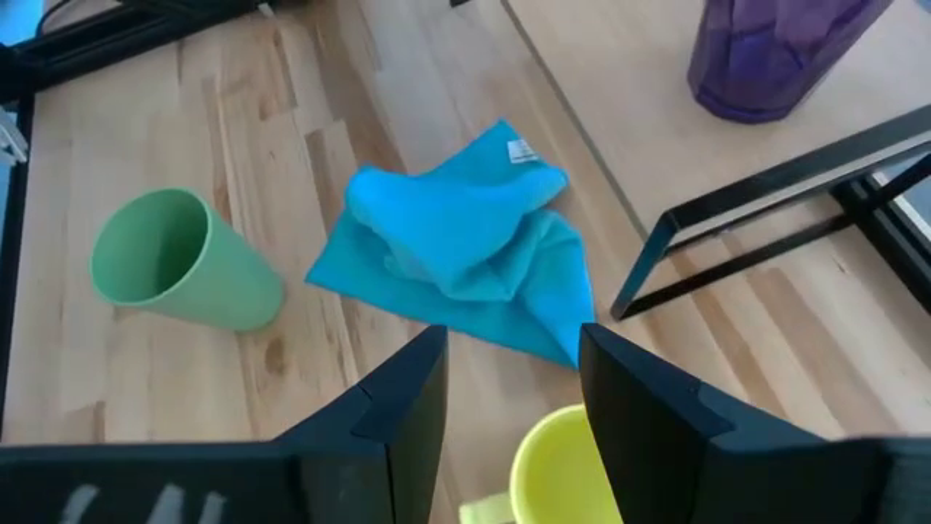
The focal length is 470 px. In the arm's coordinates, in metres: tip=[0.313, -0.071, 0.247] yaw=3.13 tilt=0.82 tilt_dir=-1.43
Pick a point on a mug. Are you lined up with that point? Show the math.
Mug: at (560, 466)
Going straight down, the gripper lands at: (545, 429)
Gap right in the image ≈ 0.007 m
Gap up in the image ≈ -0.018 m
Image right, in the arm's axes = (cos(yaw), sin(yaw)) = (cos(3.13), sin(3.13)) = (-1.000, 0.012)
Image up, in the arm's axes = (-sin(yaw), cos(yaw)) = (-0.012, -1.000)
Move = gap right × image right + gap up × image up = 0.007 × (-1.000, 0.012) + (-0.018) × (-0.012, -1.000) = (-0.007, 0.018) m
Goal = tip + move = (0.313, -0.071) + (-0.007, 0.018) = (0.306, -0.053) m
Length of the move = √((-0.007)² + 0.018²) = 0.019 m
Lined up (within 0.02 m)? 0.019 < 0.02, so yes
